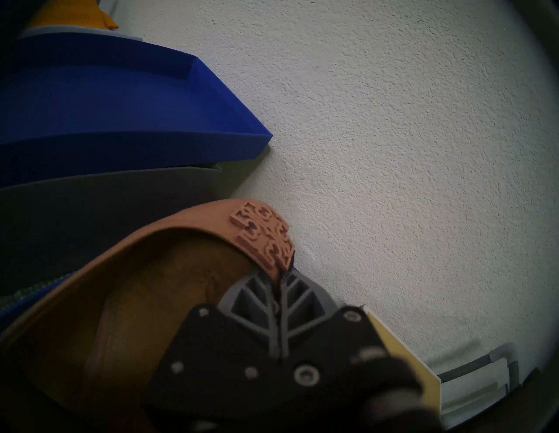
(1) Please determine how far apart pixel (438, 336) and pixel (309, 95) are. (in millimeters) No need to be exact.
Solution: It comes to 333 mm.
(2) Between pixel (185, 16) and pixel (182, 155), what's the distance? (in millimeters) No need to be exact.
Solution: Estimated: 255 mm.
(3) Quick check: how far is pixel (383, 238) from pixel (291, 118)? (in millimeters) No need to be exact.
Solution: Estimated: 168 mm.
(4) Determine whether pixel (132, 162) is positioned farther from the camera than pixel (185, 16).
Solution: Nope
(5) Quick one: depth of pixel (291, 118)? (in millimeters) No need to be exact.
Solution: 232 mm.
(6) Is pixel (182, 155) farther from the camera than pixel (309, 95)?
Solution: Nope
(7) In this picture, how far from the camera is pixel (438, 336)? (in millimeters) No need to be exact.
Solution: Around 232 mm.
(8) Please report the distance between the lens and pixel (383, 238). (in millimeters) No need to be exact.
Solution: Pixel (383, 238) sits about 229 mm away.
